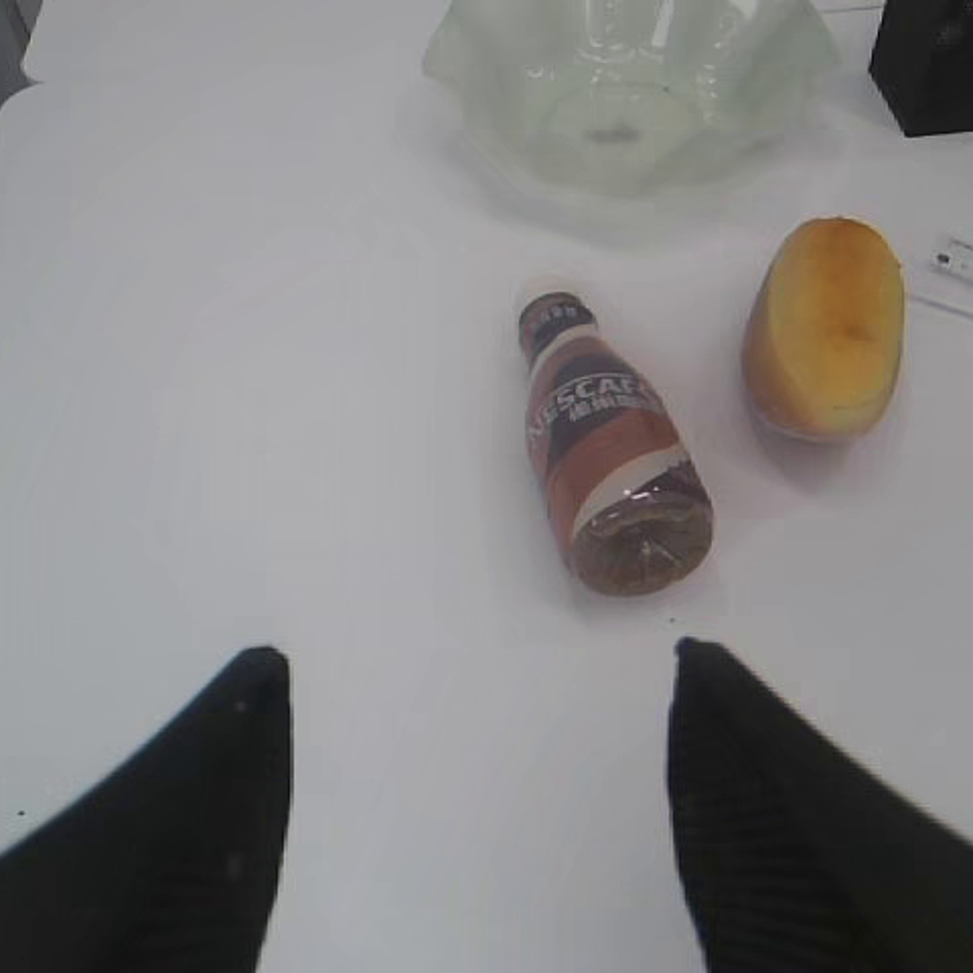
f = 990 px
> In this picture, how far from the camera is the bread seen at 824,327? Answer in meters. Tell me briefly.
The camera is separated from the bread seen at 824,327 by 0.395 meters.
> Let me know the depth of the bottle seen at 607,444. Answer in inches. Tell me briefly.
The z-distance from the camera to the bottle seen at 607,444 is 14.4 inches.
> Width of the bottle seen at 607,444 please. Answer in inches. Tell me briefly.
The real width of the bottle seen at 607,444 is roughly 2.2 inches.
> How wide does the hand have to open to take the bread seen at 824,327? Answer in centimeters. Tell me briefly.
The physical width of the bread seen at 824,327 comes out to 6.1 centimeters.
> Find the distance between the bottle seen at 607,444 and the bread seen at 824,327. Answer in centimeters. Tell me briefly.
Straight-line distance, the bottle seen at 607,444 to the bread seen at 824,327: 10.4 centimeters.
